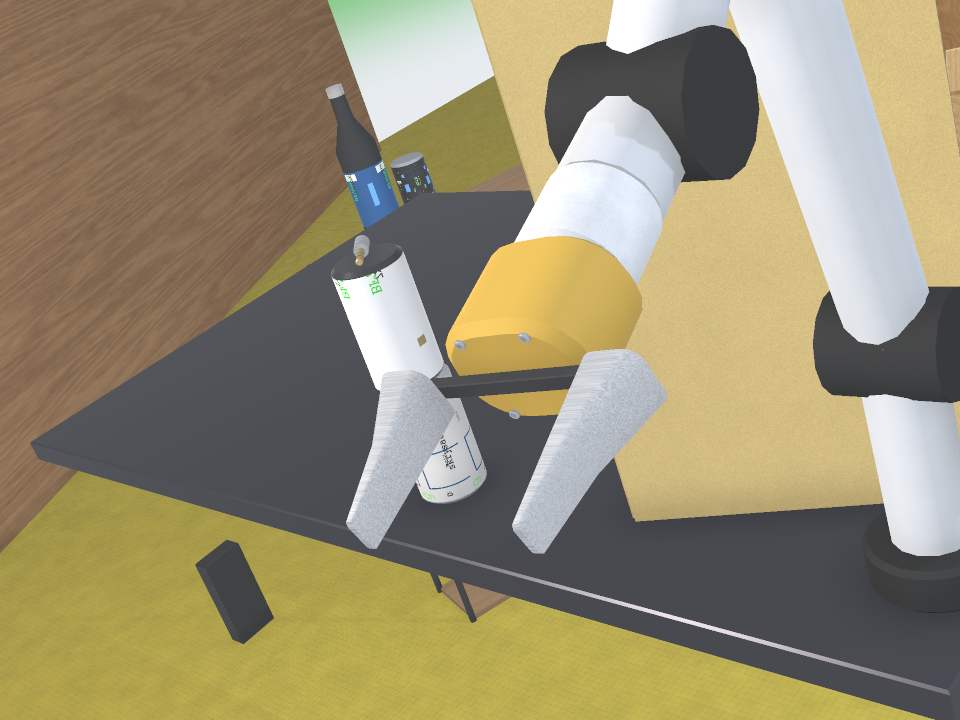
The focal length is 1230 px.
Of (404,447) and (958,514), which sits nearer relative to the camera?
(404,447)

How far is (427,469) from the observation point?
112.8cm

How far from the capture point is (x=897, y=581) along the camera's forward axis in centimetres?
82.1

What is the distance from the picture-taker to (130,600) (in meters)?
3.034

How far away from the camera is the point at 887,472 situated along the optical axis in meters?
0.806

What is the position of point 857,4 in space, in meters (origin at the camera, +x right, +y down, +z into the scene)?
(0.236, -0.222, 0.770)

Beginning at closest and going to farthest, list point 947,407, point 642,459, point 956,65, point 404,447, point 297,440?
point 404,447 → point 947,407 → point 642,459 → point 956,65 → point 297,440

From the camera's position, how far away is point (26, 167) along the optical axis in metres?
3.843

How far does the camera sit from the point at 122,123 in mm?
4331

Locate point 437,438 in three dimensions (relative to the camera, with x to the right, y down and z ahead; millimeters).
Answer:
(-18, 34, 530)

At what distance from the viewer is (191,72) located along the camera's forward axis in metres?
4.785

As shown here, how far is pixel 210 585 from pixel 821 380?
207.9 centimetres

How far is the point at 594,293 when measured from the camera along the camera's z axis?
0.499 meters

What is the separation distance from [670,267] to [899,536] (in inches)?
9.65

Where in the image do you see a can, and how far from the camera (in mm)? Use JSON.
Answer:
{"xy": [387, 313], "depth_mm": 1058}

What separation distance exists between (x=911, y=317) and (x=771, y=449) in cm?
23.2

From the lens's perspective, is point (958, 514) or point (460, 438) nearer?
point (958, 514)

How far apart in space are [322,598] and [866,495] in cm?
198.9
